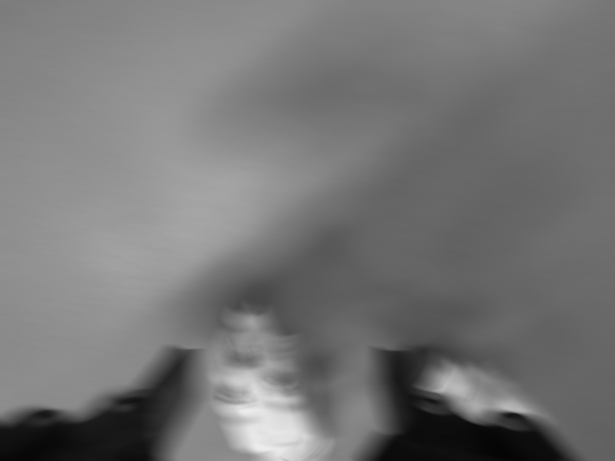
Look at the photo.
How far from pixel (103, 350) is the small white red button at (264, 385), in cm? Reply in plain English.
A string stretched from the small white red button at (264, 385) to pixel (103, 350) would measure 9.0cm.

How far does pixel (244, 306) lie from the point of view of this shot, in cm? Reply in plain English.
The range from the camera to pixel (244, 306) is 17.6cm.

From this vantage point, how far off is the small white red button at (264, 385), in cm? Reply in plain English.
The small white red button at (264, 385) is at a depth of 14.7cm.

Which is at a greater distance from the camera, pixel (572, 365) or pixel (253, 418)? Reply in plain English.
Of the two, pixel (572, 365) and pixel (253, 418), the farther is pixel (572, 365).

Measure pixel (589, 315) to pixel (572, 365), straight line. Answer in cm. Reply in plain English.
Between pixel (589, 315) and pixel (572, 365), the distance is 2.7cm.

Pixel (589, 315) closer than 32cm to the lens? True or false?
true

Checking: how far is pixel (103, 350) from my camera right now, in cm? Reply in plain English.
The camera's distance to pixel (103, 350) comes out to 18.0cm.

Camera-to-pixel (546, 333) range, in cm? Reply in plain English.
The scene depth at pixel (546, 333) is 18.0cm.

